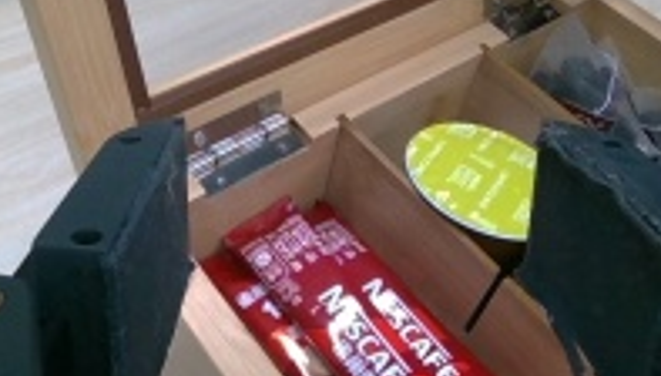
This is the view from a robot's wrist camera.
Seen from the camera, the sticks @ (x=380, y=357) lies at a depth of 0.203 m.
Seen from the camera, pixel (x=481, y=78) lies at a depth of 0.270 m.
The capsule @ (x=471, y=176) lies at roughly 0.225 m from the camera.
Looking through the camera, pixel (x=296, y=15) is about 0.231 m away.
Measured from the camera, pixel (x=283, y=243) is 0.227 m away.
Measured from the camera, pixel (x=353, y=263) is 0.233 m away.
